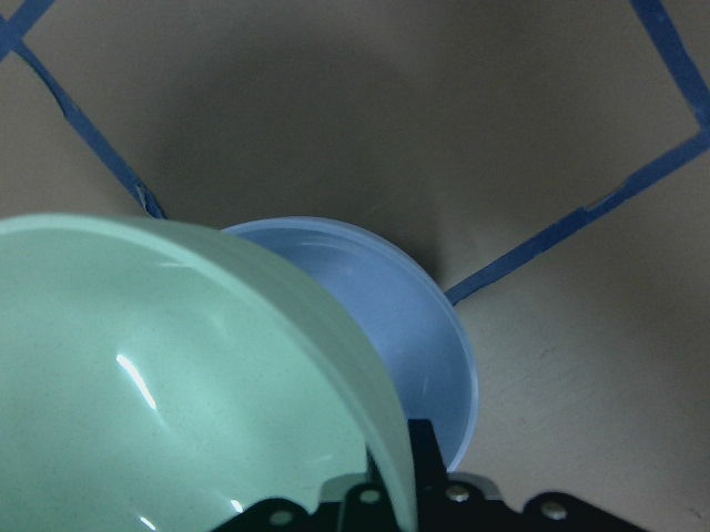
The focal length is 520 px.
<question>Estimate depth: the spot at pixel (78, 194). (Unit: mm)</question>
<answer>281</answer>
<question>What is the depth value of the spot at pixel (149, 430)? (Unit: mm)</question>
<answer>191</answer>
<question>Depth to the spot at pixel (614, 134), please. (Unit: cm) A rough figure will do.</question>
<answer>24</answer>
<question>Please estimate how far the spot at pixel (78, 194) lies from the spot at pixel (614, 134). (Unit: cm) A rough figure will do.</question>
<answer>27</answer>
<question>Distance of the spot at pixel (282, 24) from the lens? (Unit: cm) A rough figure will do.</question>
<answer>24</answer>
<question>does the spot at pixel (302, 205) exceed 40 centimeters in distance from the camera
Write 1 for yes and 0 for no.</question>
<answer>0</answer>
